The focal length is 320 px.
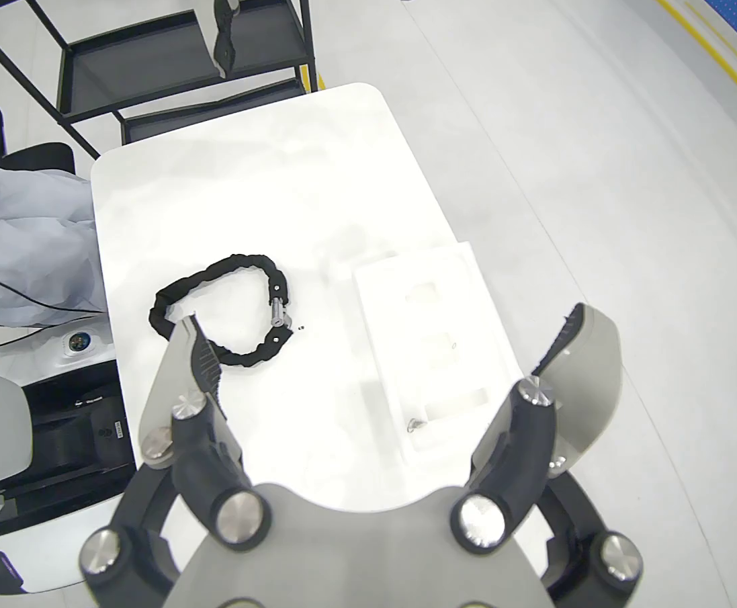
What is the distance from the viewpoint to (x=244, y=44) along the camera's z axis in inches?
38.47

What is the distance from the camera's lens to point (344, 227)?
0.576 metres

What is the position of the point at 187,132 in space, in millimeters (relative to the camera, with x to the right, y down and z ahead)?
(-364, -344, 620)

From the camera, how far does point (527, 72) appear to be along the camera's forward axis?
1533 millimetres

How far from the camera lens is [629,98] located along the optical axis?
1.519 m

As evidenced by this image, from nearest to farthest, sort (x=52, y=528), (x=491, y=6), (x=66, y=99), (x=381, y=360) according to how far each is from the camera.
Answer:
(x=381, y=360) → (x=52, y=528) → (x=66, y=99) → (x=491, y=6)

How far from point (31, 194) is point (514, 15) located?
2.310m

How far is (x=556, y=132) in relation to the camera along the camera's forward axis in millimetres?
1438

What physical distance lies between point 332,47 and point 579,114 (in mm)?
1275

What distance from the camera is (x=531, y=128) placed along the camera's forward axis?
4.711ft

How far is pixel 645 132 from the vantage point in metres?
1.465

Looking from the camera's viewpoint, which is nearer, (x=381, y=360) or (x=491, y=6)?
(x=381, y=360)

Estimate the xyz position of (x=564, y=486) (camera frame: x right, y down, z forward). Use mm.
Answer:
(52, 49, 83)

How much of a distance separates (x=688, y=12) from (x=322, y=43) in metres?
2.434

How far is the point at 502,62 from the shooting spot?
1.544 m

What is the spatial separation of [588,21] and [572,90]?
628mm

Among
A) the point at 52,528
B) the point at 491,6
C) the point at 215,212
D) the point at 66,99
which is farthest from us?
the point at 491,6

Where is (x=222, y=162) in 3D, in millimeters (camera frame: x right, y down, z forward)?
(-282, -271, 603)

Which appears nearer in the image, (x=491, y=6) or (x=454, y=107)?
(x=454, y=107)

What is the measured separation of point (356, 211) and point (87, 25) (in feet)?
7.335

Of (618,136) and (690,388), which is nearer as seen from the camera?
(690,388)

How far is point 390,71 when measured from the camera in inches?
58.84

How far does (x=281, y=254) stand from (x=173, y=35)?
3.411 ft
